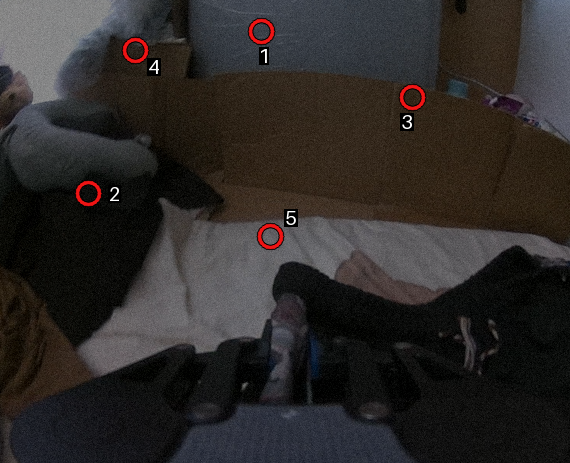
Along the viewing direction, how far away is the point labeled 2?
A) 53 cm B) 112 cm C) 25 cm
C
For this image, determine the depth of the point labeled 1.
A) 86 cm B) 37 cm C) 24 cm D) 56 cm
B
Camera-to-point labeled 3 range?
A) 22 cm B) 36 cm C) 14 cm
B
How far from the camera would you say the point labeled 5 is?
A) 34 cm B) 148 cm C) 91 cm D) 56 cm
A
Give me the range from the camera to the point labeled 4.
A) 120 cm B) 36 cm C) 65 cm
B
